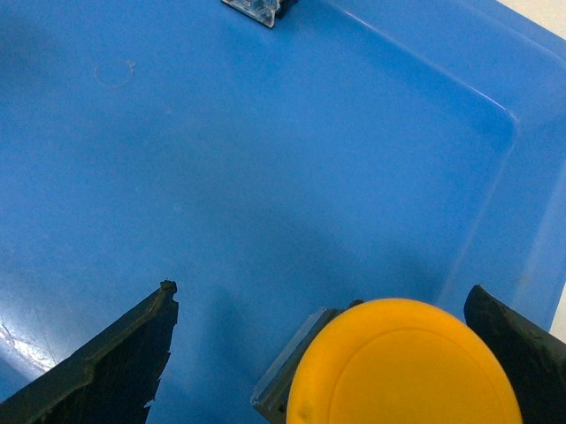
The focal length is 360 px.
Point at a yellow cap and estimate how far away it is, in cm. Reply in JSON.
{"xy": [407, 369], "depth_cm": 6.1}
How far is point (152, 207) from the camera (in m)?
0.14
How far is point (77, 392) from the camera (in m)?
0.06
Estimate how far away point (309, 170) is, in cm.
15.2
